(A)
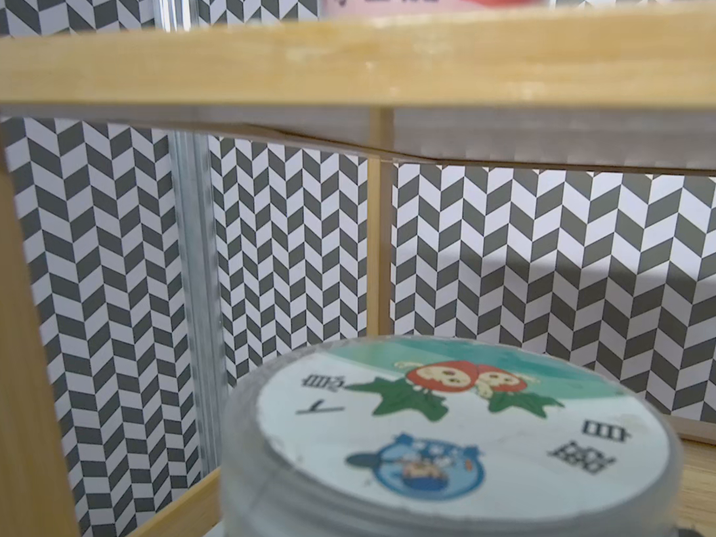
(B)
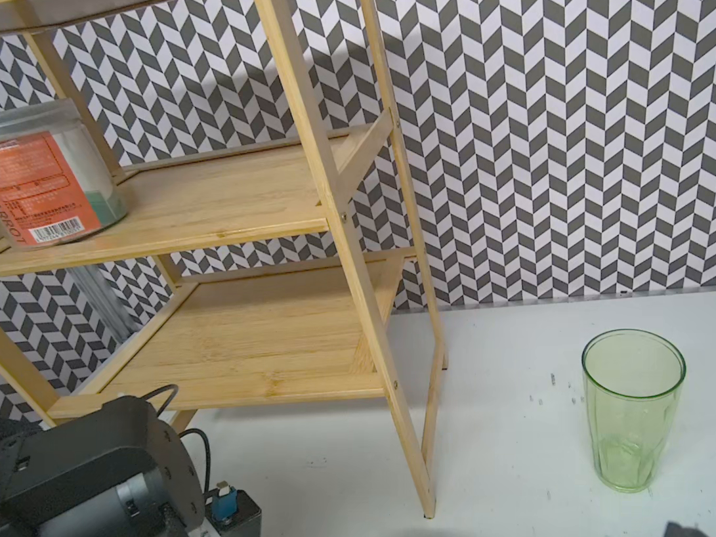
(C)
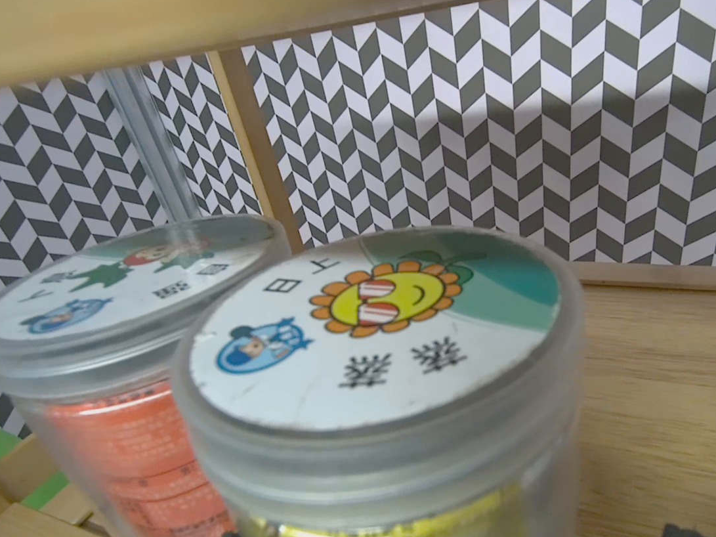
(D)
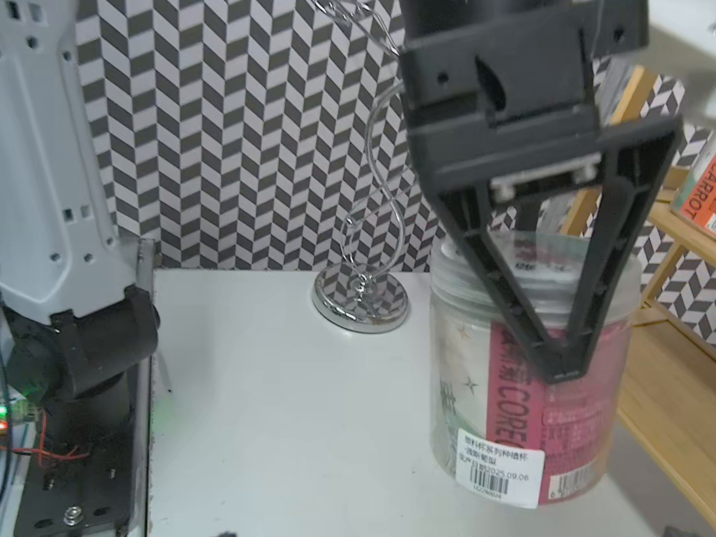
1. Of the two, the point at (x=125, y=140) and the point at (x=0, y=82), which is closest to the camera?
For the point at (x=125, y=140) versus the point at (x=0, y=82), closer to the camera is the point at (x=0, y=82).
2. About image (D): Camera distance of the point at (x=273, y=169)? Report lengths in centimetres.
In camera coordinates, the point at (x=273, y=169) has a depth of 67.5 centimetres.
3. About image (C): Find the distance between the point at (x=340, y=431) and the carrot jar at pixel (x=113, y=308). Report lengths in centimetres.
In the real scene, the point at (x=340, y=431) and the carrot jar at pixel (x=113, y=308) are separated by 8.1 centimetres, point to point.
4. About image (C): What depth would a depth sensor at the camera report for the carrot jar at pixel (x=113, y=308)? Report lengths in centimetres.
The range from the camera to the carrot jar at pixel (x=113, y=308) is 12.1 centimetres.
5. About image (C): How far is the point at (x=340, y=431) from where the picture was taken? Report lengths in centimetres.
The depth of the point at (x=340, y=431) is 6.6 centimetres.
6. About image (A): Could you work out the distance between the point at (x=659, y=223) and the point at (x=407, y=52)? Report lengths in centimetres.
As the crow flies, the point at (x=659, y=223) to the point at (x=407, y=52) is 40.3 centimetres.
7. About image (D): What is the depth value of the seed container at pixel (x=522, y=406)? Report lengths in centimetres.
The camera is separated from the seed container at pixel (x=522, y=406) by 14.9 centimetres.
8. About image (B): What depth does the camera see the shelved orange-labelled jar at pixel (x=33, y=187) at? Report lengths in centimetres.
The shelved orange-labelled jar at pixel (x=33, y=187) is at a depth of 35.7 centimetres.
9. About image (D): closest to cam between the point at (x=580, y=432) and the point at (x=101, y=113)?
From the camera's viewpoint, the closer of the point at (x=580, y=432) and the point at (x=101, y=113) is the point at (x=580, y=432).
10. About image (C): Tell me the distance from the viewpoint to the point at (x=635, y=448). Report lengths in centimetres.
The point at (x=635, y=448) is at a depth of 14.2 centimetres.
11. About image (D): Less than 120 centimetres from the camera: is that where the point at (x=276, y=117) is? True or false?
True.
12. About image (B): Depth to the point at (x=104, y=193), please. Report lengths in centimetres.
Seen from the camera, the point at (x=104, y=193) lies at a depth of 38.4 centimetres.
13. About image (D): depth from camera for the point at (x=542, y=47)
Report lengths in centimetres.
The point at (x=542, y=47) is at a depth of 10.0 centimetres.
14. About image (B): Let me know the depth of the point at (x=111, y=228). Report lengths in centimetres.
From the lens, the point at (x=111, y=228) is about 38.0 centimetres away.
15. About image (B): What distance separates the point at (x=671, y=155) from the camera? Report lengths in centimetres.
The distance from the camera to the point at (x=671, y=155) comes out to 53.6 centimetres.
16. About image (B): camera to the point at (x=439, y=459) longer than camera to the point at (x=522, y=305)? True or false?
False.
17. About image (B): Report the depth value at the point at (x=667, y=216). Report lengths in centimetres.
Seen from the camera, the point at (x=667, y=216) lies at a depth of 57.1 centimetres.
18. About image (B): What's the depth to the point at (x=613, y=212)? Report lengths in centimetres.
Relative to the camera, the point at (x=613, y=212) sits at a depth of 58.8 centimetres.
